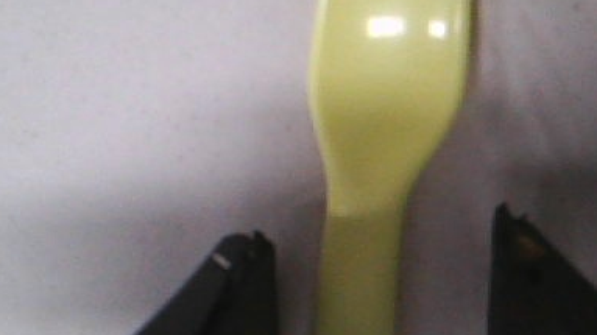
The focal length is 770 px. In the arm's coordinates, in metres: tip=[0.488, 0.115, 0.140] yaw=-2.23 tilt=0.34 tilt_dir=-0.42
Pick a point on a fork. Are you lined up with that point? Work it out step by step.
Fork: pixel (392, 33)
Going straight down, the gripper lands at: (386, 279)
Gap right in the picture ≈ 0.001 m
Gap up in the picture ≈ 0.039 m
Picture right, in the arm's axes = (cos(yaw), sin(yaw)) = (cos(-2.23), sin(-2.23)) = (-0.612, -0.790)
Picture up, in the arm's axes = (-sin(yaw), cos(yaw)) = (0.790, -0.612)
Move = gap right × picture right + gap up × picture up = 0.001 × (-0.612, -0.790) + 0.039 × (0.790, -0.612) = (0.030, -0.025) m
New position = tip + move = (0.488, 0.115) + (0.030, -0.025) = (0.518, 0.090) m
Length of the move = √(0.030² + (-0.025)²) = 0.039 m
Lined up (within 0.02 m)? 0.039 ≥ 0.02, so no
